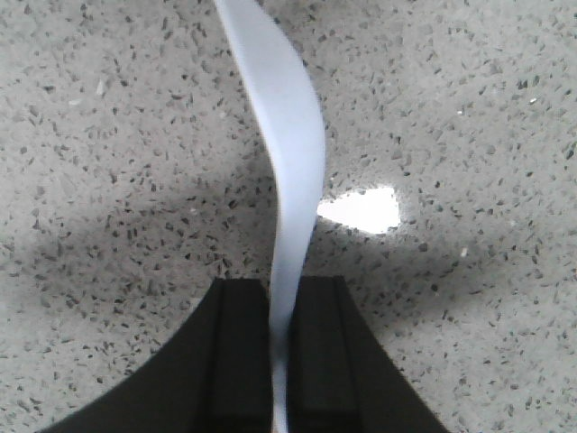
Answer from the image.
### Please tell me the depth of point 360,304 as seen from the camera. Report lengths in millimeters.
Around 150 mm.

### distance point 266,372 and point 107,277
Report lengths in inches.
3.4 in or so.

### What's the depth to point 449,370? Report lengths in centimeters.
Its depth is about 15.5 cm.

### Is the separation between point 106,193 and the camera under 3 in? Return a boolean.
false

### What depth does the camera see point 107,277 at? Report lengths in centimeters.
I'd say 14.6 cm.

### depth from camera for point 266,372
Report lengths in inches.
Point 266,372 sits about 3.1 in away.

